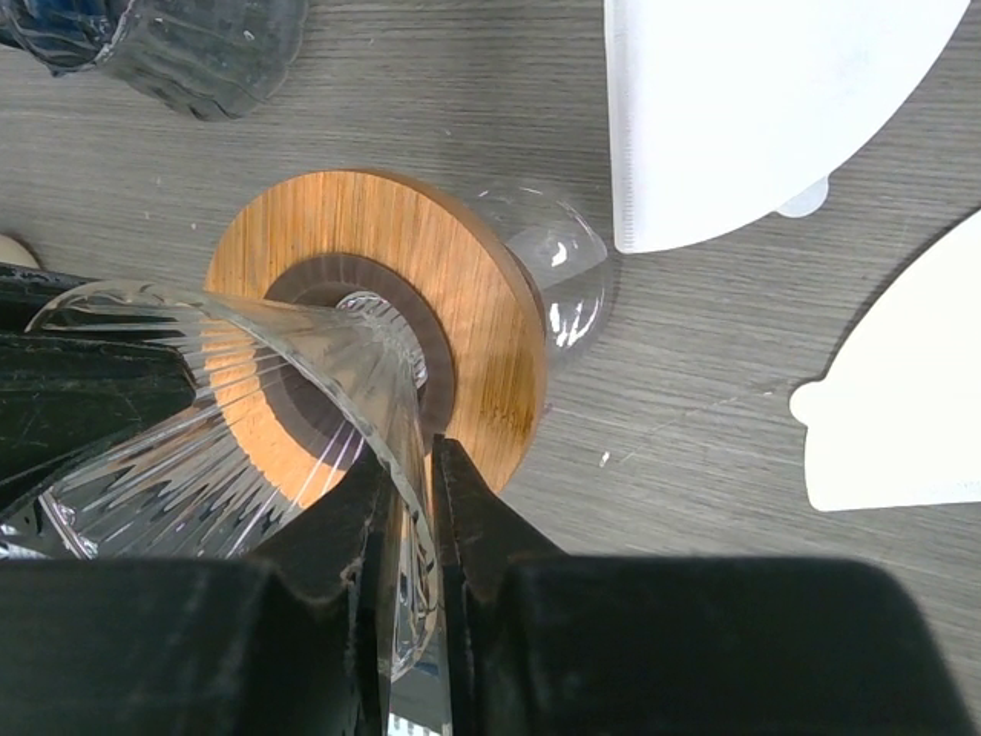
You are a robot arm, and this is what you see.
How far apart are the fingertips and the white fan-shaped paper coffee filter at (938,413), in cm?
Answer: 21.6 cm
